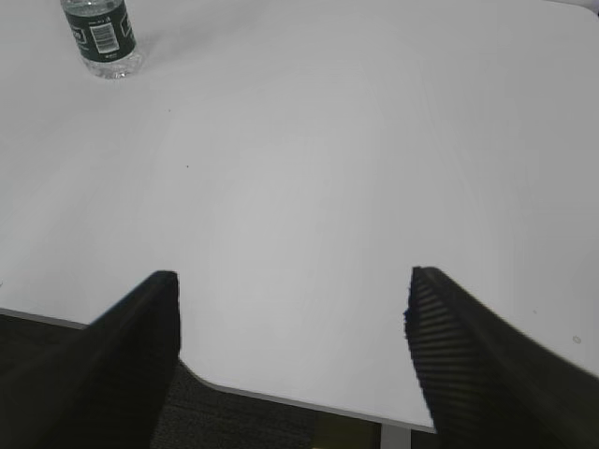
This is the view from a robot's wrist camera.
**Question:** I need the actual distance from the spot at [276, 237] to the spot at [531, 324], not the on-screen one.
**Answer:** 21.9cm

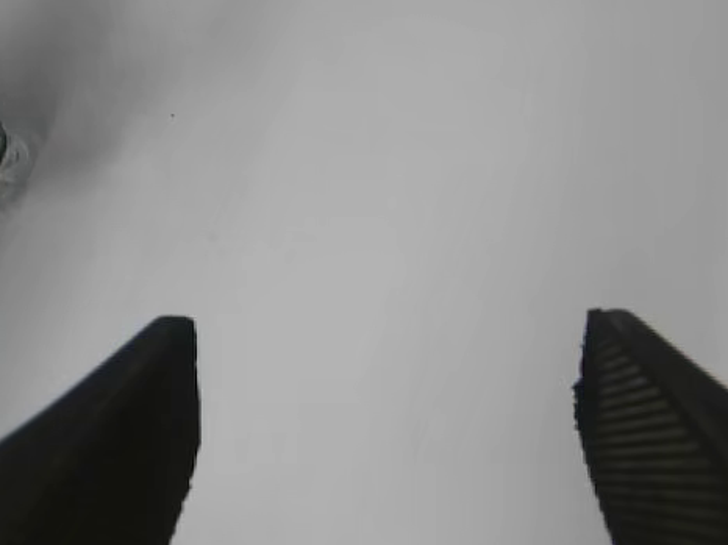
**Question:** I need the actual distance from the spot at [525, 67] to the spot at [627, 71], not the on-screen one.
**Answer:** 5.9cm

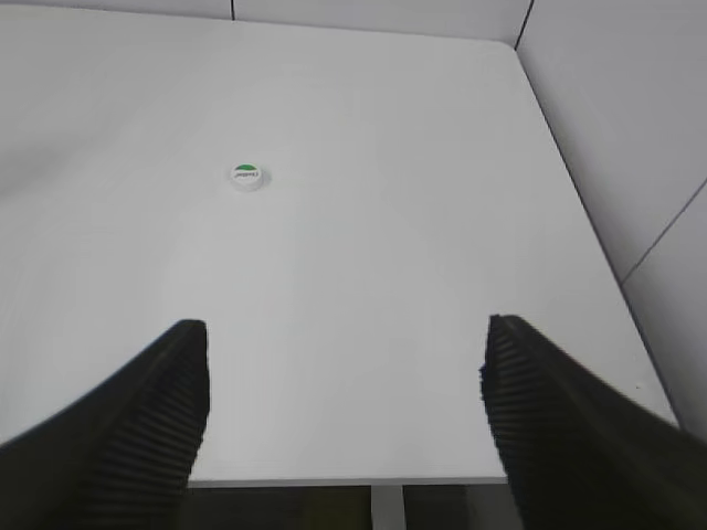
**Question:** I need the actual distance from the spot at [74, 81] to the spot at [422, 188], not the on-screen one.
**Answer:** 41.4cm

